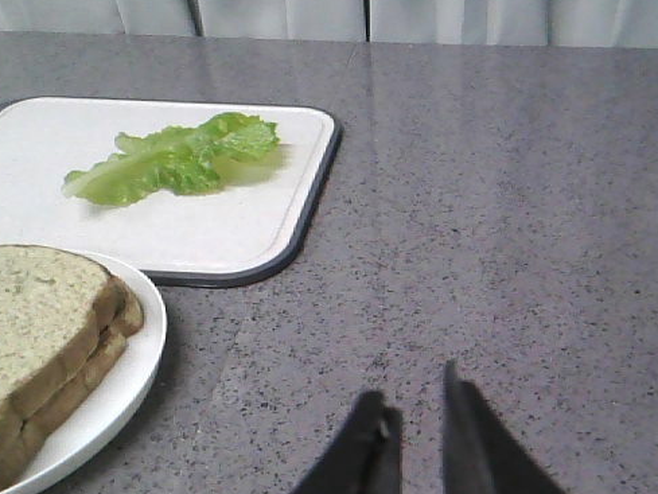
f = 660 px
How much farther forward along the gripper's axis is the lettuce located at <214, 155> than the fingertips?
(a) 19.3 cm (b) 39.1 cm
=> (b)
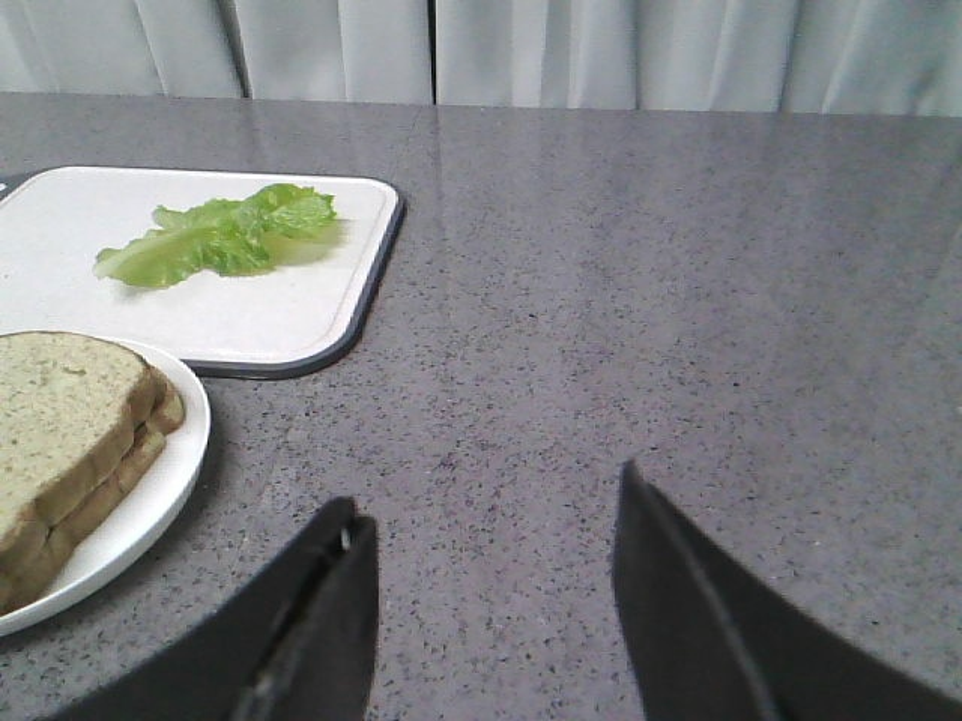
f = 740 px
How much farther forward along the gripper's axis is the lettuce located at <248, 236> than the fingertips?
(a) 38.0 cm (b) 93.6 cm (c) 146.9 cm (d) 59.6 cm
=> (a)
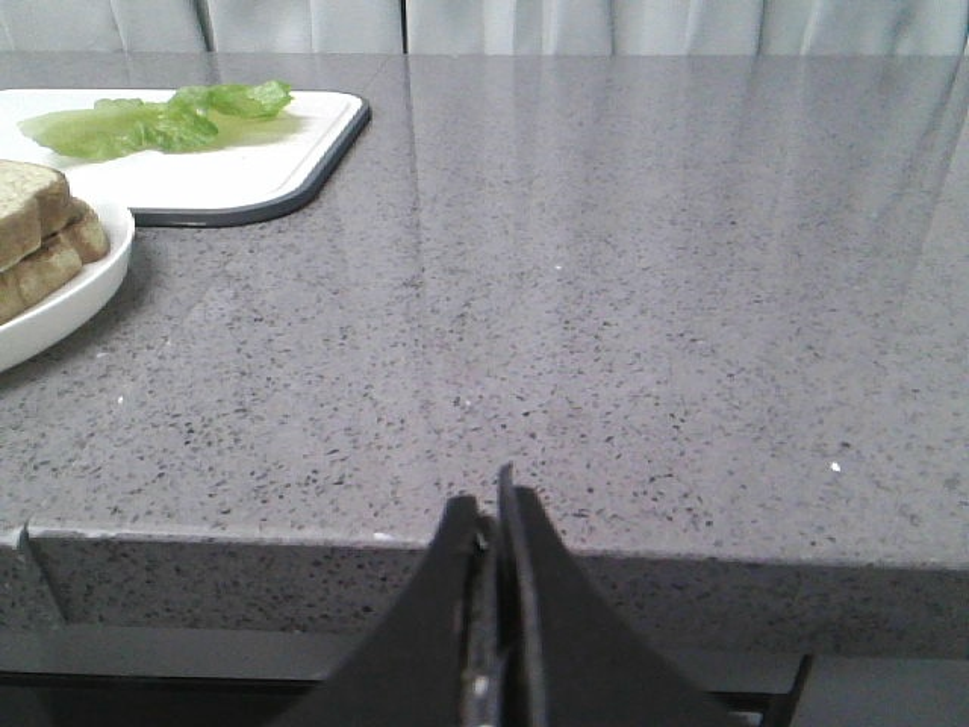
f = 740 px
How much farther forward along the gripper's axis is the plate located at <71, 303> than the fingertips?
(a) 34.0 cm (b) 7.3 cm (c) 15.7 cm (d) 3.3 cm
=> (c)
